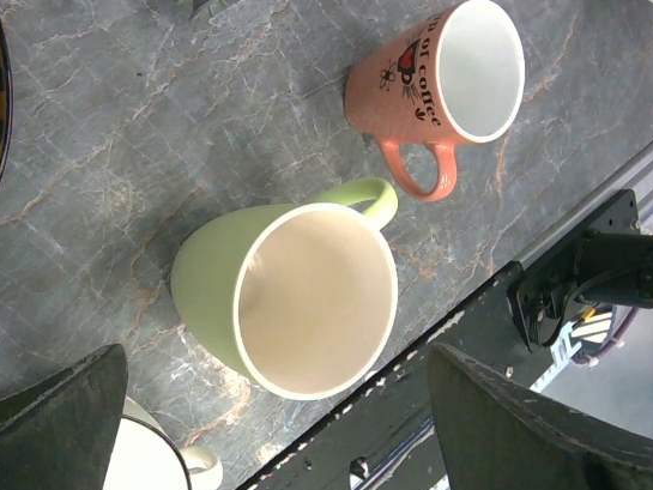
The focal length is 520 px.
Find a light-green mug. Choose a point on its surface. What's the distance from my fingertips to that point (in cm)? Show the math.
Where the fingertips would meet: at (275, 354), depth ≈ 14.9 cm
Light-green mug: at (283, 268), depth ≈ 28.5 cm
Forward = object depth − fingertip depth = 28.5 − 14.9 = 13.6 cm
Right of the fingertips ≈ 0.2 cm
Down from the fingertips ≈ -3.0 cm
Distance = √(forward² + right² + down²) = √(13.6² + 0.2² + (-3.0)²) = 13.9 cm
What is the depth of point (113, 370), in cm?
13.6
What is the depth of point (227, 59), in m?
0.282
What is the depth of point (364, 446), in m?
0.371
